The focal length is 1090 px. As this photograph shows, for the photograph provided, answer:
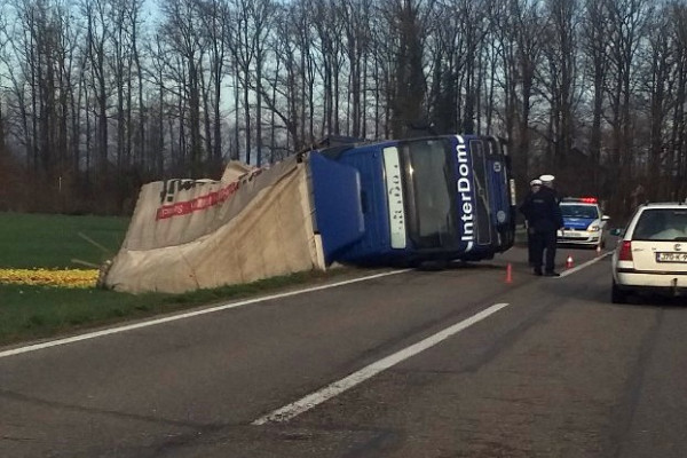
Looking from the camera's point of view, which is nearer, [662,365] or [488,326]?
[662,365]

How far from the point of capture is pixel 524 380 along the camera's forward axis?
9375 millimetres

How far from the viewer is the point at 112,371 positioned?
9.57 metres

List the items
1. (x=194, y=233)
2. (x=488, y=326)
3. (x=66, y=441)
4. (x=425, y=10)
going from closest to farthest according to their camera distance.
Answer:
(x=66, y=441)
(x=488, y=326)
(x=194, y=233)
(x=425, y=10)

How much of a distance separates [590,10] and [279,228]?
56.9 m

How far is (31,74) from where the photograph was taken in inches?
3081

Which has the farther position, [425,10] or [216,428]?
[425,10]

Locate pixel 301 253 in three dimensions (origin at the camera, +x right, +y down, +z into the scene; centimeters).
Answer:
(-80, 47, 2072)

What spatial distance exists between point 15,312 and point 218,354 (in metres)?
4.67

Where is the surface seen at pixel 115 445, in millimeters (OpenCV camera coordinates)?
(-1431, 1359, 6816)

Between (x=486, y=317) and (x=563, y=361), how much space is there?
12.3 ft

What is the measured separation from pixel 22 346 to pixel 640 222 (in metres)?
9.14

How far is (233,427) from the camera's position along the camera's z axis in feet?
24.3

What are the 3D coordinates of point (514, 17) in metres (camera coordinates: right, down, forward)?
(11.43, -14.11, 72.69)

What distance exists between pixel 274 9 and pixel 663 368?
69750 millimetres

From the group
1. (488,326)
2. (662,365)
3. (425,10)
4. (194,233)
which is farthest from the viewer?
(425,10)

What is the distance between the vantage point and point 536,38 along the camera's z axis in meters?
72.1

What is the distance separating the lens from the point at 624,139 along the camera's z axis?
230ft

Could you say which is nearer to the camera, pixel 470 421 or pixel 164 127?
pixel 470 421

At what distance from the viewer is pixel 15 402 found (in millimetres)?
8180

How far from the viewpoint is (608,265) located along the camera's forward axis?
27.6 meters

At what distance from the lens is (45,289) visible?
1938 cm

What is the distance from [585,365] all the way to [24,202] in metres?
64.3
